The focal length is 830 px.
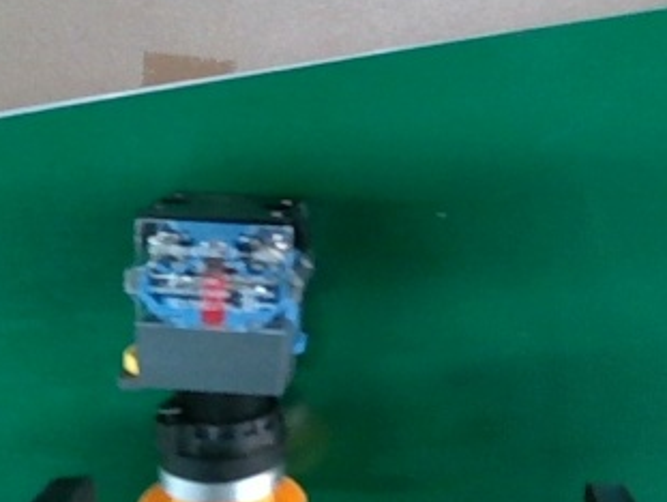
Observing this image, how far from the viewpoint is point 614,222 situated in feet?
0.62

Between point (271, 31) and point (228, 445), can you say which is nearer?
point (228, 445)

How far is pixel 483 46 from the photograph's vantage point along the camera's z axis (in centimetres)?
18.3

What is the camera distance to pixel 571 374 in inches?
7.83

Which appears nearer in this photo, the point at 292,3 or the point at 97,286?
the point at 97,286

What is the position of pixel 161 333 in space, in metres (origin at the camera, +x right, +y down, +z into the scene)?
(-0.035, 0.017, 0.177)

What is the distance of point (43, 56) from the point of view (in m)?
0.27

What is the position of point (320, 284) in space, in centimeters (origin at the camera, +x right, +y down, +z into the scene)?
(-0.3, 0.8, 20.1)

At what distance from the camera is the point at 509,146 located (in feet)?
0.62

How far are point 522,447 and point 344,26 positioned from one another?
0.14 metres

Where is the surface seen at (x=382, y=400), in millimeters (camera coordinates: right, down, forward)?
(12, 36, 206)

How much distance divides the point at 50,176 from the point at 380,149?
0.08 metres

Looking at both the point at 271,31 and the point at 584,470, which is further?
the point at 271,31

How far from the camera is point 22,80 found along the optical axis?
0.27 m

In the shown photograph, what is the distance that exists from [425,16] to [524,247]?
3.70 inches

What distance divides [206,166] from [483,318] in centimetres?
7.5

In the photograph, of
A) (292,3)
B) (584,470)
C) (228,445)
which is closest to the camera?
(228,445)

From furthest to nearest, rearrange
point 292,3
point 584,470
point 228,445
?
point 292,3, point 584,470, point 228,445

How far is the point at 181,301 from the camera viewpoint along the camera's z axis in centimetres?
17.7

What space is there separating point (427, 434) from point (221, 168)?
8.2 centimetres

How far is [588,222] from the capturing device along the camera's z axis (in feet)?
0.62

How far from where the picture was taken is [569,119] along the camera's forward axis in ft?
0.61

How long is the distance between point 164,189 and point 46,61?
9.7 centimetres
